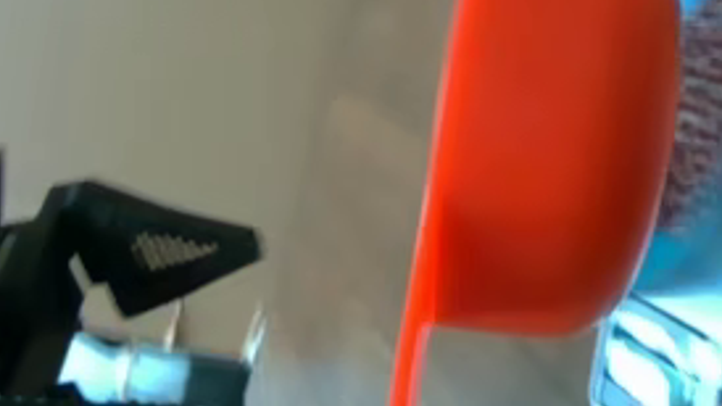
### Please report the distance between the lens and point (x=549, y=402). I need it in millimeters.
Around 443 millimeters.

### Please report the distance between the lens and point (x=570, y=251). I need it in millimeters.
Around 103 millimeters.

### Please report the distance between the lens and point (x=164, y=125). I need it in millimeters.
Around 976 millimeters.

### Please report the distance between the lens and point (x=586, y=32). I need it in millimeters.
Around 102 millimeters.

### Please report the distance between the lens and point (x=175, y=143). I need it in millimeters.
Around 985 millimeters.

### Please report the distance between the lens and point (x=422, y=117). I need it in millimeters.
Around 716 millimeters.

